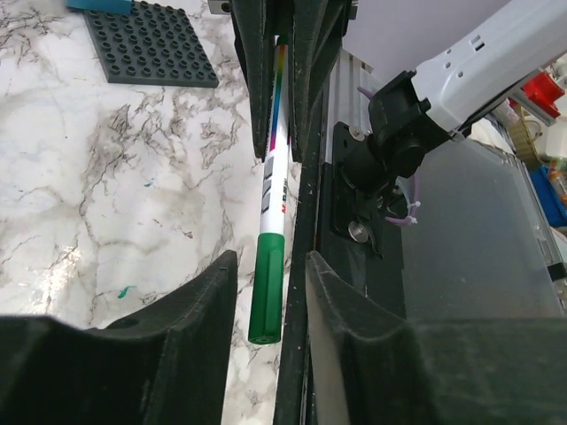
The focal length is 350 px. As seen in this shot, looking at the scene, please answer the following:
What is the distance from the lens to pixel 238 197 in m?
0.370

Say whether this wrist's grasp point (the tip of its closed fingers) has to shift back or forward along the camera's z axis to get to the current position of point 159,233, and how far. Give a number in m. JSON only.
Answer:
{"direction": "forward", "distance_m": 0.156}

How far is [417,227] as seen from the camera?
0.504 meters

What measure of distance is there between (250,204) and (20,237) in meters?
0.200

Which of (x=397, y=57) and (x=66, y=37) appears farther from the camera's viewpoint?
(x=397, y=57)

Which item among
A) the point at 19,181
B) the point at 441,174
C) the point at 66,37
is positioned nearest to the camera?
the point at 19,181

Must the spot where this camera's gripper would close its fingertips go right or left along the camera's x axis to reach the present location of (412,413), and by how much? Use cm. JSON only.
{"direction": "right", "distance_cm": 2.0}

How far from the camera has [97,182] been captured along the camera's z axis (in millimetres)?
299

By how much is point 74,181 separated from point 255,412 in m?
0.242

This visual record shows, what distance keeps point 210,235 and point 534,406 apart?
0.315m

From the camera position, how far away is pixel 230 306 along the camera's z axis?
13.0 cm

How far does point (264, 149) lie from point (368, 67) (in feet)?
1.968

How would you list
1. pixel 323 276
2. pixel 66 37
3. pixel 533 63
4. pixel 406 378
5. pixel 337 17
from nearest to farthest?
1. pixel 406 378
2. pixel 323 276
3. pixel 337 17
4. pixel 533 63
5. pixel 66 37

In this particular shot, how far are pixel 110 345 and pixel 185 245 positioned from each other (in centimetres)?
27.7

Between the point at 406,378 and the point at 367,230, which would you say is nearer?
the point at 406,378

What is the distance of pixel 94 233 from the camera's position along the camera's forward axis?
27.8 centimetres

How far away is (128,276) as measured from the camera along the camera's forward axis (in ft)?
0.904

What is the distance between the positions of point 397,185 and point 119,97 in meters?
0.392

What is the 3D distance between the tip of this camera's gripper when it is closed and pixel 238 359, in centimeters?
17.5

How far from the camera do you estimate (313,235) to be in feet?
1.318

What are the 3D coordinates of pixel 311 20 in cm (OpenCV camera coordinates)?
(1.0, -7.6, 13.3)

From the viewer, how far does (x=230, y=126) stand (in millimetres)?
414

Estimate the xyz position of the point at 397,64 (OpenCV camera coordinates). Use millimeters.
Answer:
(212, -290, 655)

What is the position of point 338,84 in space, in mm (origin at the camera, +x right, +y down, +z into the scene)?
(90, -225, 588)

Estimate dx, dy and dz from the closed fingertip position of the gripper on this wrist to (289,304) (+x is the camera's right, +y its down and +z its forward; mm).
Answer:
(10, 67, 192)

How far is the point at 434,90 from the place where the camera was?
33.9 cm

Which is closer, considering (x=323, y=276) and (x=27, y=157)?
(x=323, y=276)
